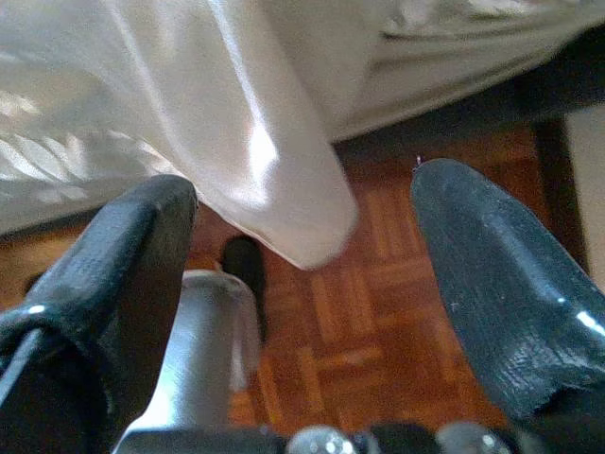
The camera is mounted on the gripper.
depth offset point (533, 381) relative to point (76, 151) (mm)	-154
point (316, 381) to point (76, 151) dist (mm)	612
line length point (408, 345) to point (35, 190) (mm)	641
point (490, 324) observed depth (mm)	67
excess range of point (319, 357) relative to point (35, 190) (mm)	456
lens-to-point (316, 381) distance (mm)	701
